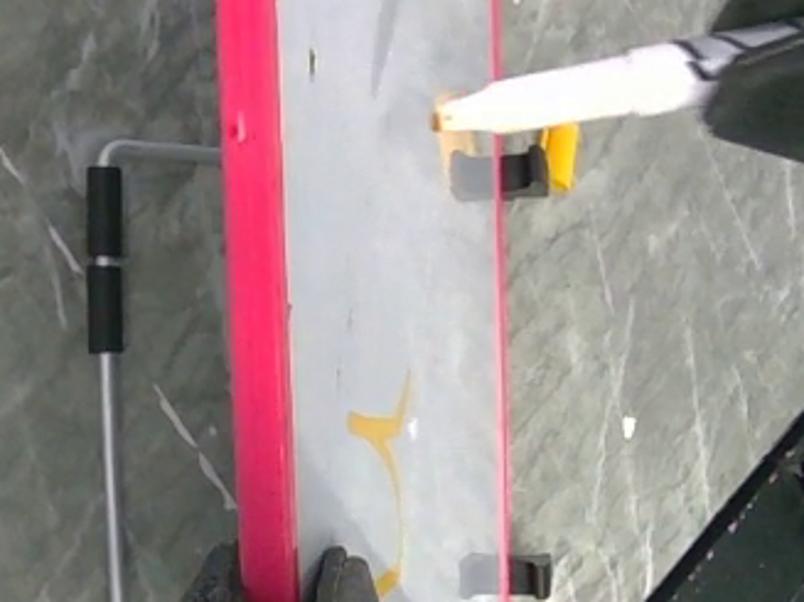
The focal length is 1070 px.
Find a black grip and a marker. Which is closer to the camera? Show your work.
Black grip: pixel (102, 180), depth ≈ 31.6 cm
Marker: pixel (652, 82), depth ≈ 15.1 cm
Compare the depths: 15.1 < 31.6
Closer: marker
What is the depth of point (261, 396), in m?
0.122
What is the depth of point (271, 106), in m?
0.118
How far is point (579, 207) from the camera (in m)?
0.437
